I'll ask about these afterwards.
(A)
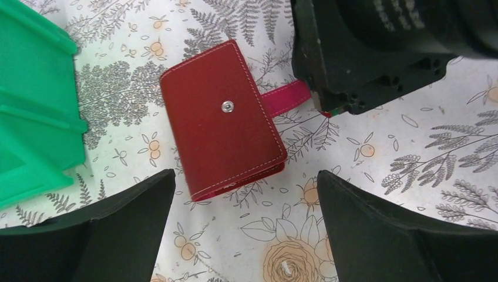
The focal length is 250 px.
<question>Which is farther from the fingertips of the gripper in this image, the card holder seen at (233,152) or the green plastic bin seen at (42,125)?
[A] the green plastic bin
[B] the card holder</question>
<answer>[A]</answer>
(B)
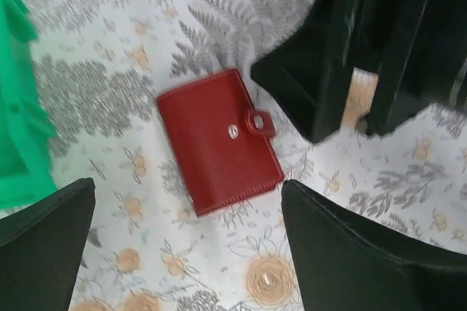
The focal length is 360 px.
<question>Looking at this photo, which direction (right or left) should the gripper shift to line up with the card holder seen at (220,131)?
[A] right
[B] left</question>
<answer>[A]</answer>
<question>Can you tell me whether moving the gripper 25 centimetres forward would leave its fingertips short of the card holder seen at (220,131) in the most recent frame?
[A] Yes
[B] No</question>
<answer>[B]</answer>
